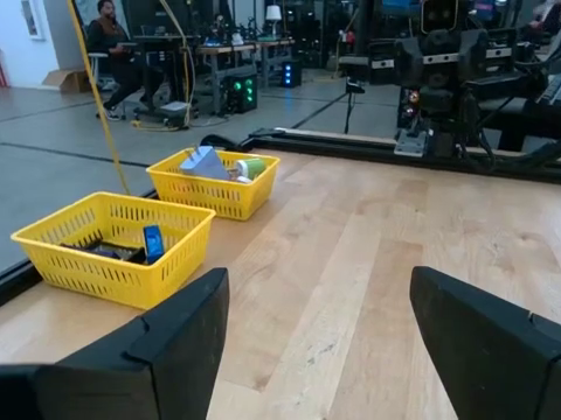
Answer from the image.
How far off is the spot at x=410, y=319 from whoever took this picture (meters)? Maybe 0.319 meters.
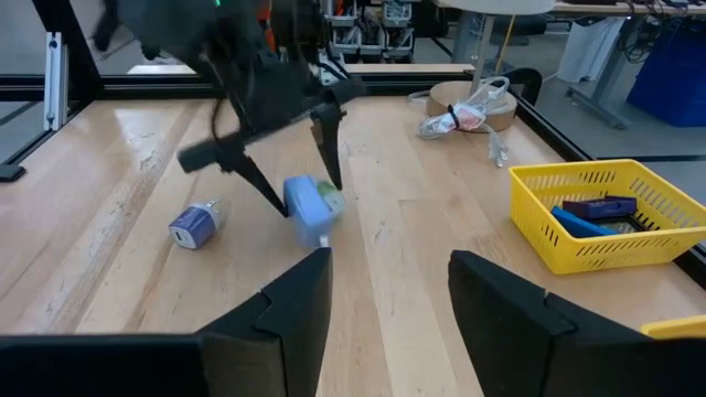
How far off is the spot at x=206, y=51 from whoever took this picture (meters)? Maybe 0.266 meters.
